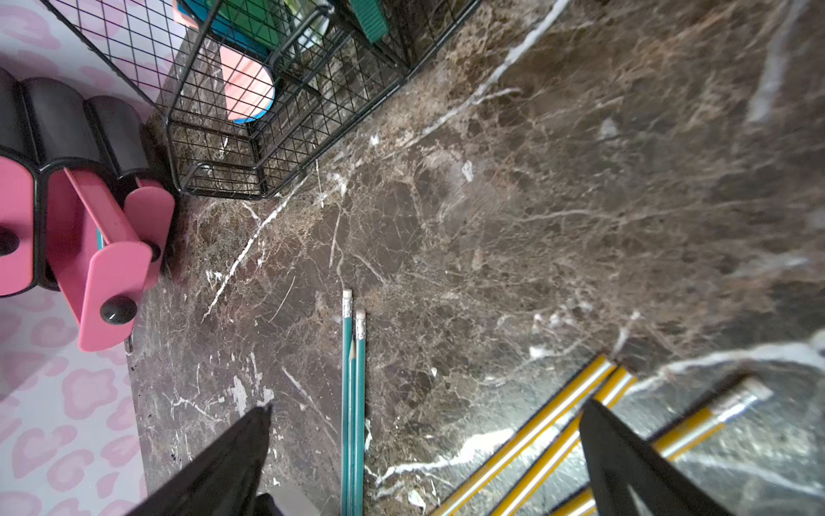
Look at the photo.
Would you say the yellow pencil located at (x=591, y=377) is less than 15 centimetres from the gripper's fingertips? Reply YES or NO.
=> YES
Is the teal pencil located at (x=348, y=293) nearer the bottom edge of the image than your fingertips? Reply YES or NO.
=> NO
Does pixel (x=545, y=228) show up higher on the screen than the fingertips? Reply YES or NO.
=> YES
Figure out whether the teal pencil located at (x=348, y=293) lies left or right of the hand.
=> Left
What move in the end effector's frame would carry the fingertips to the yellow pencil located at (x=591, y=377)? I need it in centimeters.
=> 8 centimetres to the right, 2 centimetres down, 4 centimetres forward
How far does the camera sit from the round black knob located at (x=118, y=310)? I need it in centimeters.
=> 33 centimetres
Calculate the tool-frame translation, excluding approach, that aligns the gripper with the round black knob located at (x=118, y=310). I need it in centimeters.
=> 34 centimetres to the left, 11 centimetres down
